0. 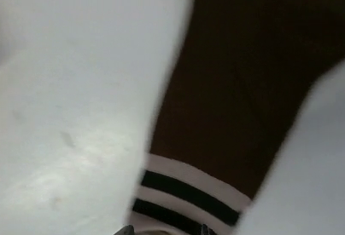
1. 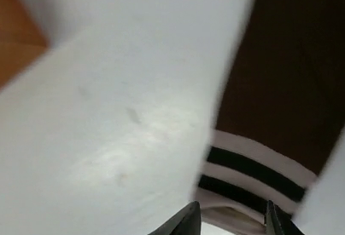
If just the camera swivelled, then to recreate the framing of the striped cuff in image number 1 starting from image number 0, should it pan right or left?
Left.

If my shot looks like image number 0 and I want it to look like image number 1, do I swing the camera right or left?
Left.

